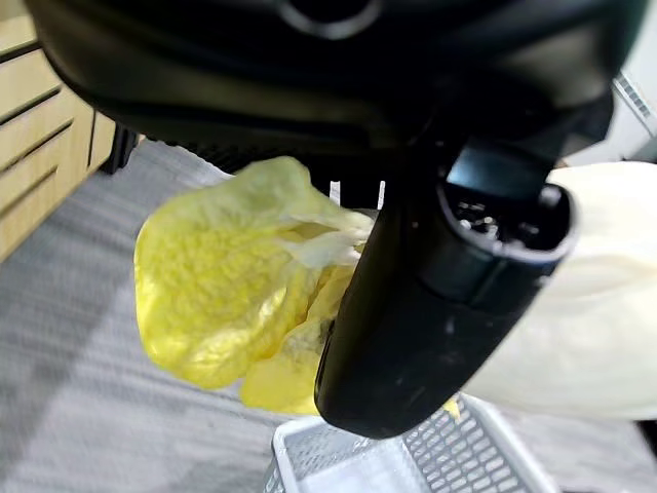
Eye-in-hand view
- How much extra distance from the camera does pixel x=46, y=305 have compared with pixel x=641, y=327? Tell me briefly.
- Relative to pixel x=641, y=327, pixel x=46, y=305 is further back by 56.4 centimetres.
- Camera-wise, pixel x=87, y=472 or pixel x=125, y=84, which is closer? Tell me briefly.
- Of pixel x=125, y=84 and pixel x=87, y=472, the one nearer the lens is pixel x=125, y=84.
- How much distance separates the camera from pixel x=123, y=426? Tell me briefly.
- Pixel x=123, y=426 appears at a camera distance of 59.9 centimetres.
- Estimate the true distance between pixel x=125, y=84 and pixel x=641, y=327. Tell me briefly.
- distance from pixel x=125, y=84 to pixel x=641, y=327 is roughly 13.2 centimetres
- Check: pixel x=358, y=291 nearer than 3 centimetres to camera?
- no
